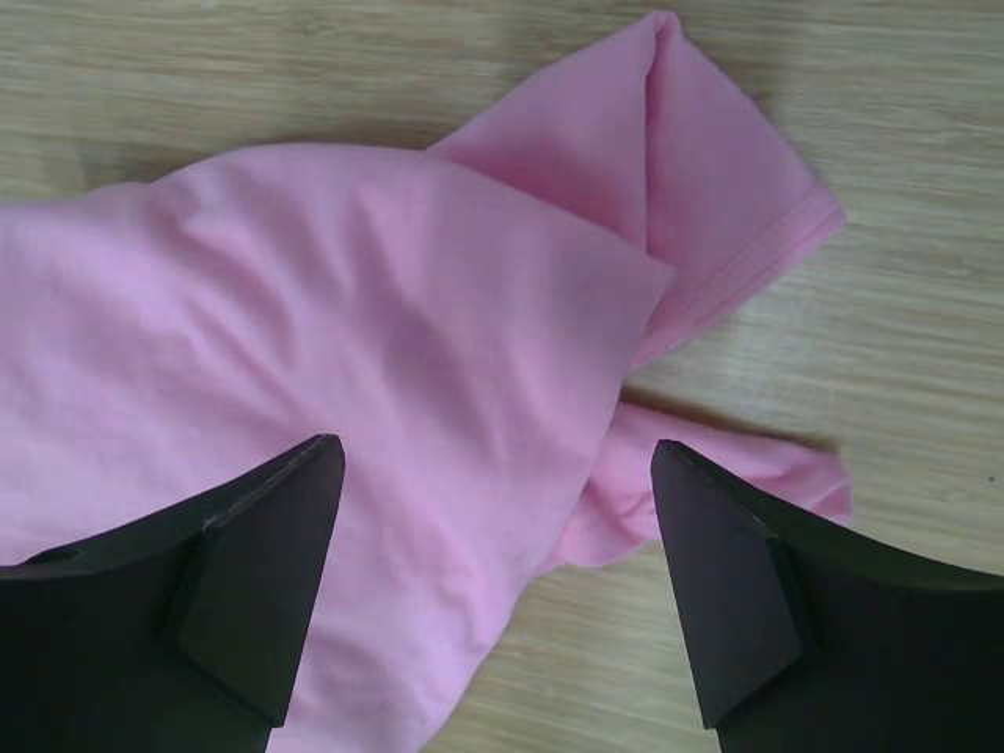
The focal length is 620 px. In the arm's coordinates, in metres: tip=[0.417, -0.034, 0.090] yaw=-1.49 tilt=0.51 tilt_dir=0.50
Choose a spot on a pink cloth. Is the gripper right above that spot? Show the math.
Pink cloth: pixel (447, 306)
Where the gripper would land: (523, 386)
Offset right in the picture ≈ -0.022 m
Offset up in the picture ≈ 0.024 m
Picture right, in the arm's axes = (cos(yaw), sin(yaw)) = (cos(-1.49), sin(-1.49)) = (0.081, -0.997)
Picture up, in the arm's axes = (-sin(yaw), cos(yaw)) = (0.997, 0.081)
Move = offset right × picture right + offset up × picture up = -0.022 × (0.081, -0.997) + 0.024 × (0.997, 0.081) = (0.022, 0.024) m
Goal = tip + move = (0.417, -0.034) + (0.022, 0.024) = (0.439, -0.010) m
Distance to move = √(0.022² + 0.024²) = 0.033 m
Lined up (within 0.02 m)? 0.033 ≥ 0.02, so no
